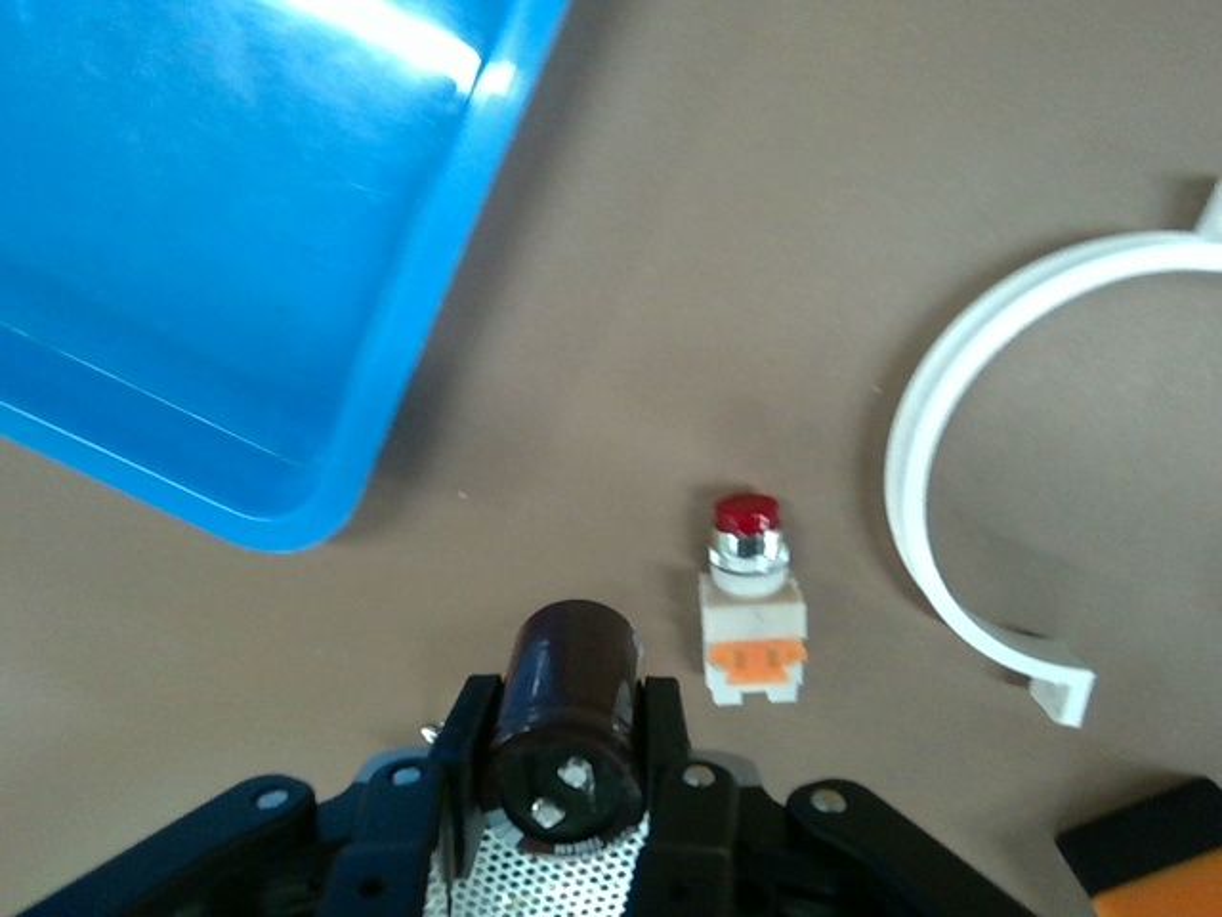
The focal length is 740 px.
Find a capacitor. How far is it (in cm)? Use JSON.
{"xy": [568, 713], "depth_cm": 13.0}
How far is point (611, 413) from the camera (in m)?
0.28
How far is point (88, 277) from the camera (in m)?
0.27
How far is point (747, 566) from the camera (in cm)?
26.7
